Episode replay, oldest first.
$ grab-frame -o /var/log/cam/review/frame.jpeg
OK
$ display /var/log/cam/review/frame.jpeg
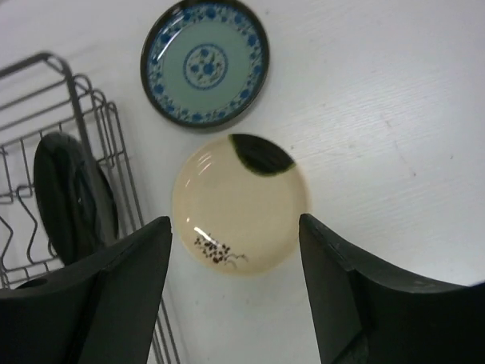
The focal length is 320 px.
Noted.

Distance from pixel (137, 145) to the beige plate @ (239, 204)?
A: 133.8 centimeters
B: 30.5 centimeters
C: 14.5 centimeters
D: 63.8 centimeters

C

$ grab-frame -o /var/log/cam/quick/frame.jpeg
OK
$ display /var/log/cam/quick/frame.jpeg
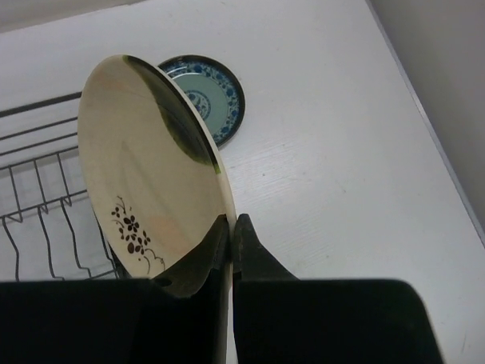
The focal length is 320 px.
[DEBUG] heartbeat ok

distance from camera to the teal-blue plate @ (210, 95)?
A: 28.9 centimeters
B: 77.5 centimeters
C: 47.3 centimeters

C

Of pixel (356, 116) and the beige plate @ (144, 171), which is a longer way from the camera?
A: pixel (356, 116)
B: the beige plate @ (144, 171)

A

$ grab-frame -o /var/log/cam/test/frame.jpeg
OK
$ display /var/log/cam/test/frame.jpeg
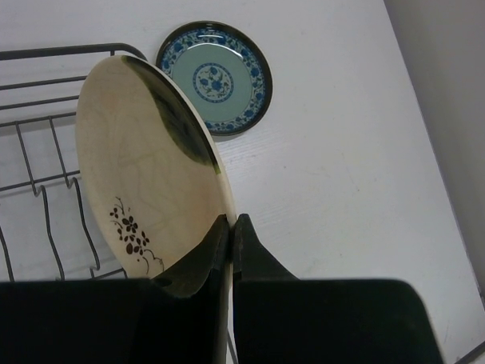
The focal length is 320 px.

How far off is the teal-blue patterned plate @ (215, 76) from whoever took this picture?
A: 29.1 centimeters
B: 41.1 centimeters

B

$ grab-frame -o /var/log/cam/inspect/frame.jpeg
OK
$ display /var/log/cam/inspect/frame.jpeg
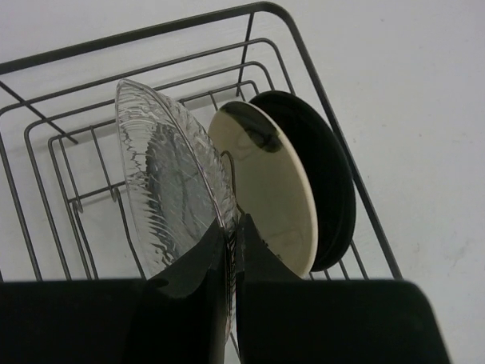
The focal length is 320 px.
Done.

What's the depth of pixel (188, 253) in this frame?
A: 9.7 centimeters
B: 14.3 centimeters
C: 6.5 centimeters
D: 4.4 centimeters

A

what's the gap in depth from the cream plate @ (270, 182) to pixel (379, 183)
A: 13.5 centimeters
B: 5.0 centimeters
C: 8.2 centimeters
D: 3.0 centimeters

A

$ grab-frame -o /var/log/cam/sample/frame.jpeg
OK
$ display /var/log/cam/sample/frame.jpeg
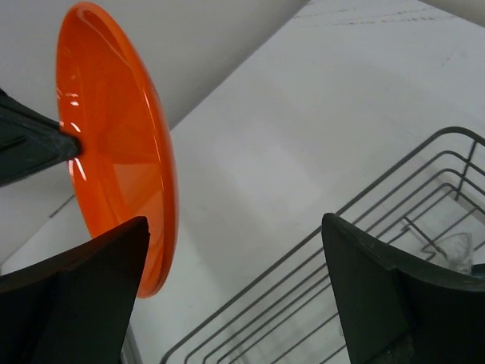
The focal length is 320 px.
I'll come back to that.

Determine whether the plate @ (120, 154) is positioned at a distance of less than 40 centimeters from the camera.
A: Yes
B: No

A

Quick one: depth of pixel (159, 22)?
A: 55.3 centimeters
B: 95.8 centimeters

A

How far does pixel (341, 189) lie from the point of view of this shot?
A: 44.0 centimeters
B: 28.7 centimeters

A

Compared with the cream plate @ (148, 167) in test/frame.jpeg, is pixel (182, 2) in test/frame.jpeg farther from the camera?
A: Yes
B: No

A

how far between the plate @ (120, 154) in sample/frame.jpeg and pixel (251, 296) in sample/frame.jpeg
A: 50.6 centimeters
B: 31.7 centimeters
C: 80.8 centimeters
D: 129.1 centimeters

B

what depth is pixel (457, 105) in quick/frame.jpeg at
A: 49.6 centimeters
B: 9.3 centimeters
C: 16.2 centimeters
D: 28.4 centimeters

A

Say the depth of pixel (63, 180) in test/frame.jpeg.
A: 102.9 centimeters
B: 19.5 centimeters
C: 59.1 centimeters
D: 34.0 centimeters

D

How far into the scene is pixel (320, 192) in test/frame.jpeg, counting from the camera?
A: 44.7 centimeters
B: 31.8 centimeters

A

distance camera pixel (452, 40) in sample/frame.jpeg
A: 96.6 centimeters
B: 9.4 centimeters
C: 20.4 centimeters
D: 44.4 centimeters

D

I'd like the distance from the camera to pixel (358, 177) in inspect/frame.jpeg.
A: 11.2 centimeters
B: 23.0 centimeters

B

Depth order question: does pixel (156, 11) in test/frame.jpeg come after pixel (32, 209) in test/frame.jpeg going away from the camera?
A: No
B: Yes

B

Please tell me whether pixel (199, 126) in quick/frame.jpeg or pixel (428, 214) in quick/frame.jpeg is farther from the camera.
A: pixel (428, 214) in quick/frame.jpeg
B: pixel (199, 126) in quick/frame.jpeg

A

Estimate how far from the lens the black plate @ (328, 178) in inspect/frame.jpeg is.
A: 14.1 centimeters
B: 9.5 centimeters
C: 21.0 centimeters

C

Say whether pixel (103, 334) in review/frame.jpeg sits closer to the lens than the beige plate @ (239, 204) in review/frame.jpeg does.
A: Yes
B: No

A

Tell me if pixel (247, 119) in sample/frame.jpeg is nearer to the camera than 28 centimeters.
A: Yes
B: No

B

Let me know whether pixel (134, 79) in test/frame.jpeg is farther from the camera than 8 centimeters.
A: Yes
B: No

A

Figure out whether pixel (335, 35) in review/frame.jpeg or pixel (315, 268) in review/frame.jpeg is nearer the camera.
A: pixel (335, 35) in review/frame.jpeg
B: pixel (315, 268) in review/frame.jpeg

B

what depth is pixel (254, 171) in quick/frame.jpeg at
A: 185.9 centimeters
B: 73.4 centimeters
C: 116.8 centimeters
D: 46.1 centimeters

D

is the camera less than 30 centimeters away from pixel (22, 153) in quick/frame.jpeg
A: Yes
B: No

B

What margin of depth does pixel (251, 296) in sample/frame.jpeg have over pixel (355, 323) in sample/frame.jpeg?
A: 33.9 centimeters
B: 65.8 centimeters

A

